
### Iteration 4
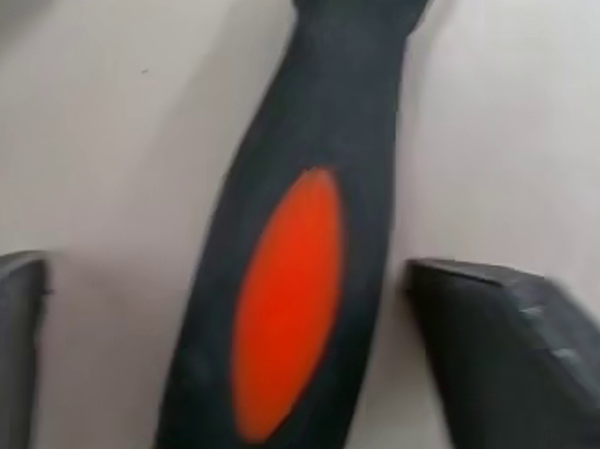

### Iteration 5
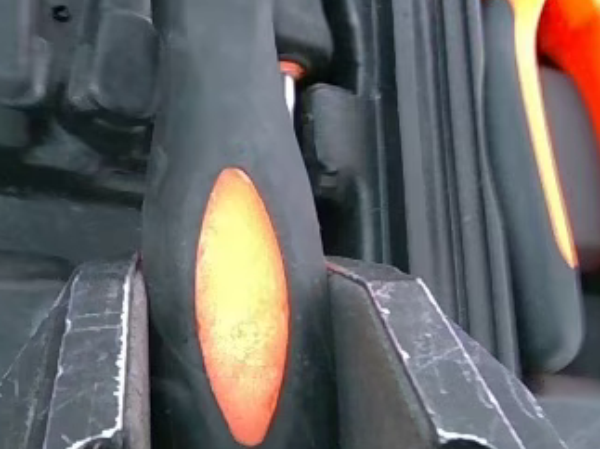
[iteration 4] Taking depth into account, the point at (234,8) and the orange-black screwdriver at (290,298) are 2.1in apart.
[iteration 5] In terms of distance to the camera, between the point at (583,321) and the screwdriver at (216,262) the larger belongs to the point at (583,321).

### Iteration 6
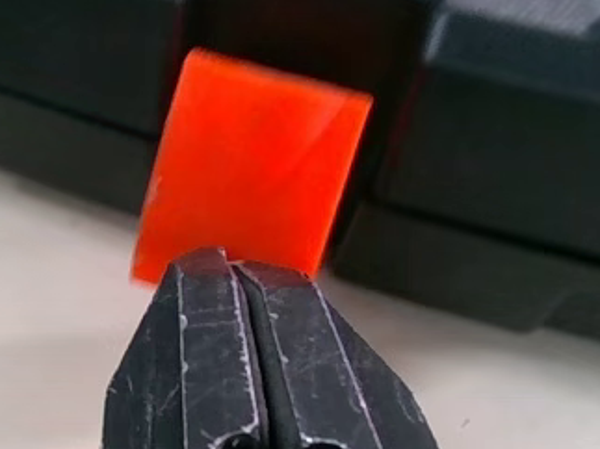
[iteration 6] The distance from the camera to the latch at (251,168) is 3.9in.
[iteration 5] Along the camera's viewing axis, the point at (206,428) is 3.1in out.
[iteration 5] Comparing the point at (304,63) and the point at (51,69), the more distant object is the point at (304,63).
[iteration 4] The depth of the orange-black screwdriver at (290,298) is 3.6in.
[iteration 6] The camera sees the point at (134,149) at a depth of 5.2in.
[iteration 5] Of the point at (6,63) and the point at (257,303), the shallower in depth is the point at (257,303).
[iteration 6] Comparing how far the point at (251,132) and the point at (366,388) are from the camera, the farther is the point at (251,132).
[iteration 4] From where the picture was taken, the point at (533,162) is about 4.7in away.
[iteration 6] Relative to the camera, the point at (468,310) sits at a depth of 5.7in.
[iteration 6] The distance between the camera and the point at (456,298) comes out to 5.6in.
